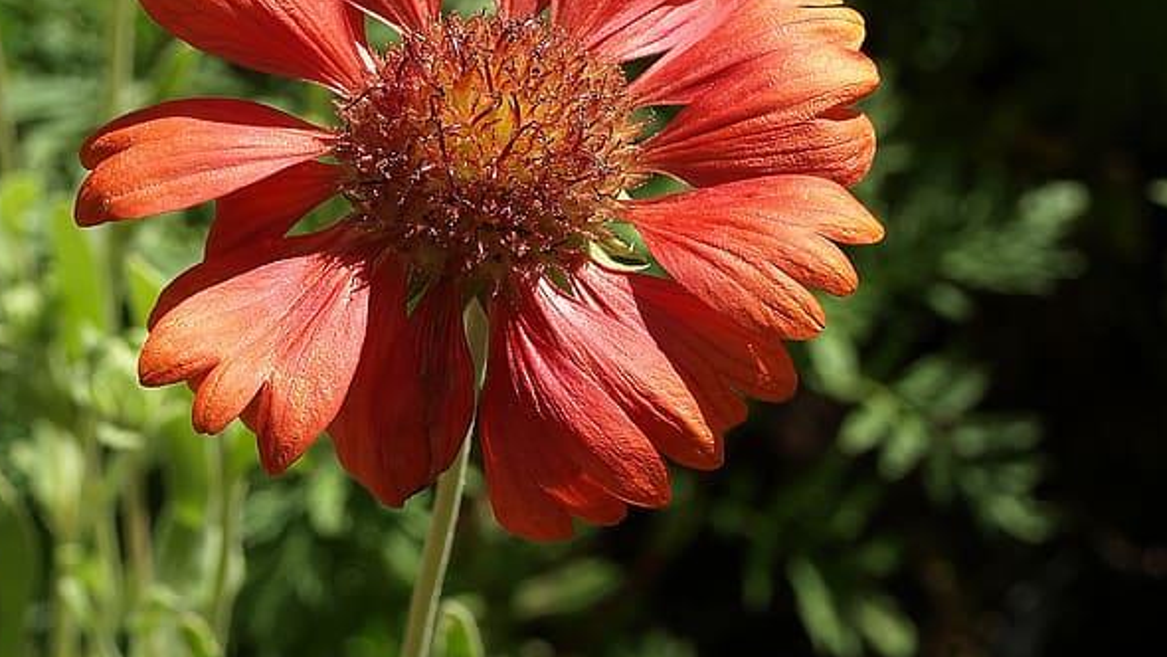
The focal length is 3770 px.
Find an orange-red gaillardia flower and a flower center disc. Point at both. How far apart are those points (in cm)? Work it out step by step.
Orange-red gaillardia flower: pixel (497, 163), depth ≈ 33.6 cm
Flower center disc: pixel (489, 149), depth ≈ 33.7 cm
Gap across the image ≈ 0.1 cm
Depth gap = 33.7 − 33.6 = 0.1 cm
Straight-line distance = √(gap across the image² + depth gap²) = √(0.1² + 0.1²) = 0.1 cm
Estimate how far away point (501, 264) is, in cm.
33.3
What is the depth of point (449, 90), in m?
0.344
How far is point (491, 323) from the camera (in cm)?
33.0
